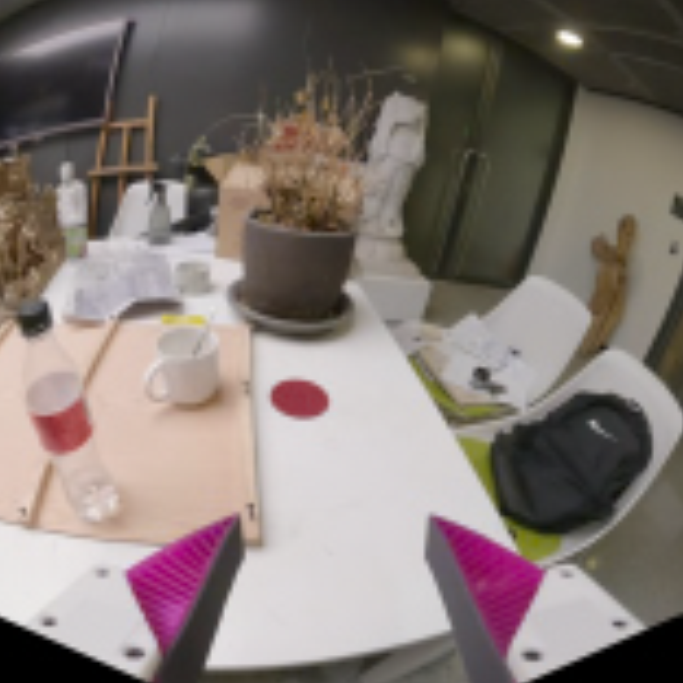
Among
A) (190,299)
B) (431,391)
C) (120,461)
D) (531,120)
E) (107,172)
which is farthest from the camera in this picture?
(531,120)

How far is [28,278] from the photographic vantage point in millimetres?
686

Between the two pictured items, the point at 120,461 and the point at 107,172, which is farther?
the point at 107,172

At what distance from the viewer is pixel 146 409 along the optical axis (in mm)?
489

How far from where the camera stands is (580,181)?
10.027 ft

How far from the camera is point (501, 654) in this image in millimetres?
58

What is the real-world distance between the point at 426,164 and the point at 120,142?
240.7 centimetres

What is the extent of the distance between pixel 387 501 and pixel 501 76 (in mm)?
3702

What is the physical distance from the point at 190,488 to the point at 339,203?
0.580m

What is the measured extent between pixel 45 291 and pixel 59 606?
0.986m

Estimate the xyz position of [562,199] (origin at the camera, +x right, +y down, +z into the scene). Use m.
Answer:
(2.300, -1.553, 3.319)

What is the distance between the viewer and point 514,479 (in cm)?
84.8

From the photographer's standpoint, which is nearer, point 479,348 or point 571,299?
point 571,299

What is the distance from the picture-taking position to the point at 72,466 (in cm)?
27.2

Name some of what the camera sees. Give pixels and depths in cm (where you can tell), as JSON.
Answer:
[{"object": "clear bottle", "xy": [72, 207]}, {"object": "red coaster", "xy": [299, 400], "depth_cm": 57.5}, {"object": "white mug", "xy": [186, 361], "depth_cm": 46.2}, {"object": "wooden board", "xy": [45, 461], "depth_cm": 34.9}, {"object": "black bag", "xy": [571, 461], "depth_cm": 76.6}, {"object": "white table", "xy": [330, 483], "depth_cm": 44.8}]

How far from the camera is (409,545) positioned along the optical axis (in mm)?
386

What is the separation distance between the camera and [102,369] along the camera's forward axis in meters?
0.541

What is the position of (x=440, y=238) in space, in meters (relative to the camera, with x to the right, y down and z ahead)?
(0.902, -0.962, 3.370)
